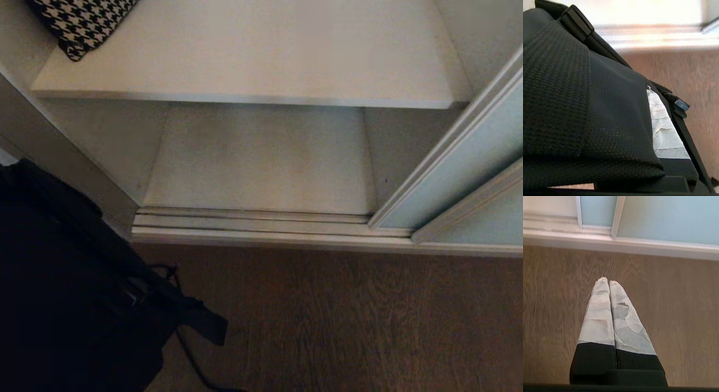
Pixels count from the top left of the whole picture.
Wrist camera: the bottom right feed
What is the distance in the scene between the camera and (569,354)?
60.3 centimetres

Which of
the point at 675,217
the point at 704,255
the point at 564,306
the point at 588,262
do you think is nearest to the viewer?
the point at 675,217

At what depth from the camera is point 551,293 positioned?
646 millimetres

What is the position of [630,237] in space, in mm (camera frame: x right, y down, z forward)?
(32, -210, 659)

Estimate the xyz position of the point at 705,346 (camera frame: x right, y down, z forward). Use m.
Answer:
(0.310, 0.193, 0.706)

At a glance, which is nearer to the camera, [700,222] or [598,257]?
[700,222]

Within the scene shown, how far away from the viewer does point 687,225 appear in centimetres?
60.6

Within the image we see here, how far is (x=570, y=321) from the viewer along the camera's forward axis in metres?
0.634

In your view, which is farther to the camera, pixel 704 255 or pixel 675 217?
pixel 704 255

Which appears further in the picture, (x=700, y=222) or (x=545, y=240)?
(x=545, y=240)

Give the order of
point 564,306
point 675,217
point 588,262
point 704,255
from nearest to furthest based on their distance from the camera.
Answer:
point 675,217 < point 564,306 < point 588,262 < point 704,255

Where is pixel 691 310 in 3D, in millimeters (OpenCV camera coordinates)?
(266, 65, 731)

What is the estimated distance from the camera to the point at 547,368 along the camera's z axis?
1.908 ft

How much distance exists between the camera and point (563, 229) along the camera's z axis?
0.647 meters

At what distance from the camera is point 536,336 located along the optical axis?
597 millimetres

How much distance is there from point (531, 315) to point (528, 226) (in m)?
0.343

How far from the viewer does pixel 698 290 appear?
75.7 cm

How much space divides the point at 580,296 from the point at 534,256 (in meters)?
0.255

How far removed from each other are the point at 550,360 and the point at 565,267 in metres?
0.354

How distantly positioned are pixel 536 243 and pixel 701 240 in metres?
0.628

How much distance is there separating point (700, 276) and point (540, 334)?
0.672 m

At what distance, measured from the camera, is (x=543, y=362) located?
58.2 centimetres

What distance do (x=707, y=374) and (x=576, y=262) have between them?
63.9cm
